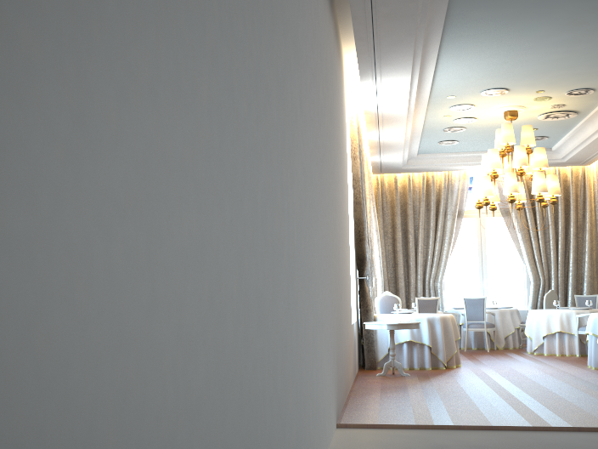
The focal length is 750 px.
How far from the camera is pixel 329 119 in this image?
7.18m

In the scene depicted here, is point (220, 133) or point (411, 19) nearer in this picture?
point (220, 133)

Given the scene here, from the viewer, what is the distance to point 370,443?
20.2 ft

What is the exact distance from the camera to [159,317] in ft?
5.44

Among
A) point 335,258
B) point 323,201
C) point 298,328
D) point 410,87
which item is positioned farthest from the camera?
point 410,87

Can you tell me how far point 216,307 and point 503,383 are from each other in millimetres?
8361

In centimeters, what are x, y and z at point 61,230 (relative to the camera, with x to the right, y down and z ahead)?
(-37, 1, 116)

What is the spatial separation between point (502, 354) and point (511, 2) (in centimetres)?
822

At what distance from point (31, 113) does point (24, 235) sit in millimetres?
178

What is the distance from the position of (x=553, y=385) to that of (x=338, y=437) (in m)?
4.30

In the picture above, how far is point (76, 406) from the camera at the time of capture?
3.93ft

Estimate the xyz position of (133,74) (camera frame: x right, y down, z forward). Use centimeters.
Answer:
(-34, -31, 153)

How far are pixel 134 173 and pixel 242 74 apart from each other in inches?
51.9

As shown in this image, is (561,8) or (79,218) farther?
(561,8)

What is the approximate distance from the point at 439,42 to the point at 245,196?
287 inches

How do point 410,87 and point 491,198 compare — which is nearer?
point 410,87

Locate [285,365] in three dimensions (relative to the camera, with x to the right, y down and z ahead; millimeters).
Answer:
(-65, 682, 3667)

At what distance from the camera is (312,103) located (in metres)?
5.49

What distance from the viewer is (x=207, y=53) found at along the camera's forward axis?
220 centimetres

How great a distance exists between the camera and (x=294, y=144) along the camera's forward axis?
14.1ft

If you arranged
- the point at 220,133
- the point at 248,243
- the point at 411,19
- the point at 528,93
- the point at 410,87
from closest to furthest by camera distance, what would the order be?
the point at 220,133 < the point at 248,243 < the point at 411,19 < the point at 410,87 < the point at 528,93

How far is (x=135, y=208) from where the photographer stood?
1.52 m

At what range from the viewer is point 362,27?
8.25 meters
